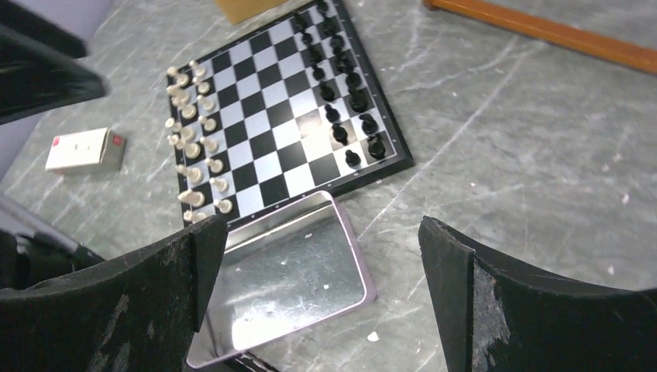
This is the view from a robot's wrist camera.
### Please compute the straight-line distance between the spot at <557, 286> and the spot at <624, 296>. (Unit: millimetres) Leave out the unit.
29

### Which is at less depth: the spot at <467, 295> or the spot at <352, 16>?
spot at <467, 295>

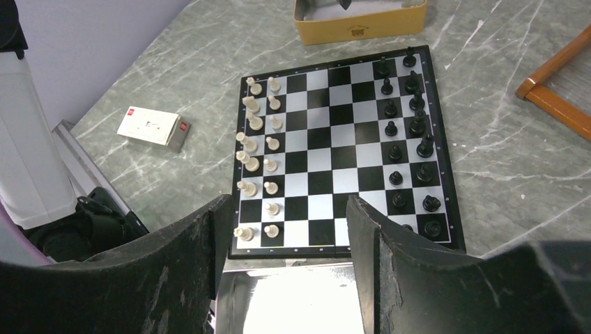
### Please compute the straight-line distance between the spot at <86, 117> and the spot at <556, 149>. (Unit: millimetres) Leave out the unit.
757

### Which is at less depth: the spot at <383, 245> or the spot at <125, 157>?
spot at <383, 245>

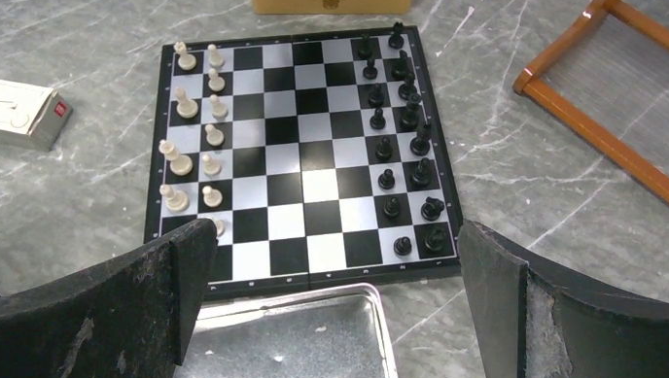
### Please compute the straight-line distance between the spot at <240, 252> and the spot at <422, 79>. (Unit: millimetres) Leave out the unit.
253

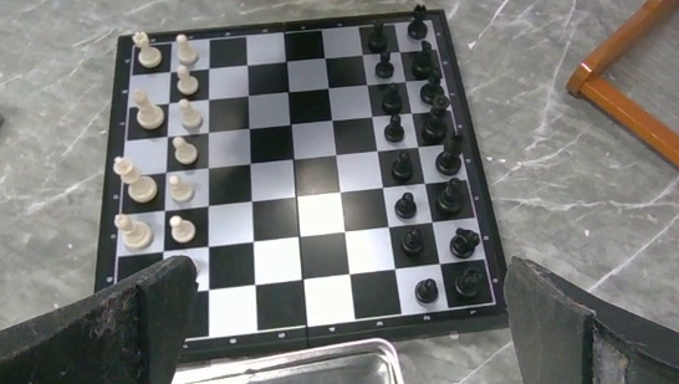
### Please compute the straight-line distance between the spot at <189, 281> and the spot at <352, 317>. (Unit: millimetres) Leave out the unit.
218

